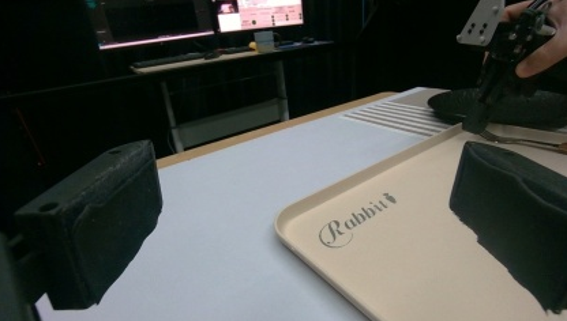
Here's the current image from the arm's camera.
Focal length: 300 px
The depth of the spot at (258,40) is 1.45 meters.
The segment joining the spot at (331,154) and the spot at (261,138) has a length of 0.15 meters.
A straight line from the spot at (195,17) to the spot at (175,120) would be 0.55 meters long.
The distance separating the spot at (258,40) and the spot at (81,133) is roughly 1.06 meters.
